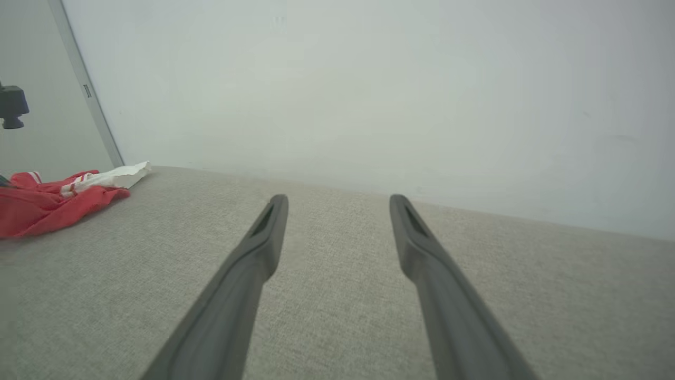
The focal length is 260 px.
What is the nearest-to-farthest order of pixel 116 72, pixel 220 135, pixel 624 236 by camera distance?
1. pixel 624 236
2. pixel 220 135
3. pixel 116 72

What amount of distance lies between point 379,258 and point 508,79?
34.0cm

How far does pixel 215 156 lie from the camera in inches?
26.73

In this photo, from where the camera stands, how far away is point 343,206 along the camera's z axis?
0.329 meters

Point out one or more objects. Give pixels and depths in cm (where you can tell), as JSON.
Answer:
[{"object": "garment", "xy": [47, 203]}, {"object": "pale wall", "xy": [369, 79], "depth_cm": 45.0}]

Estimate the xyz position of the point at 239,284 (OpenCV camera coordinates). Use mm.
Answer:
(-27, 26, 70)

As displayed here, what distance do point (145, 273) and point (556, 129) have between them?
0.544m

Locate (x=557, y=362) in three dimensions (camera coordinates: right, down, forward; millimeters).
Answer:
(129, 103, 142)

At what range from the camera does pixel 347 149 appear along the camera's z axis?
520mm

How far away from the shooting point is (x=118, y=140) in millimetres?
836

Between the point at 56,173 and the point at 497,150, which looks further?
the point at 56,173

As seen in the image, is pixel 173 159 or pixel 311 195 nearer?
pixel 311 195

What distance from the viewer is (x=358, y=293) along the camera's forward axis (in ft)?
0.641

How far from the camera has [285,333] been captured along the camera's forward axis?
16.8cm

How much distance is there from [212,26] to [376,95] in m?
0.379

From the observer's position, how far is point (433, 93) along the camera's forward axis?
0.419 m

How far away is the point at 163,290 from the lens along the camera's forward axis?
0.204 meters

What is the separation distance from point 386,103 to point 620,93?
0.324 meters
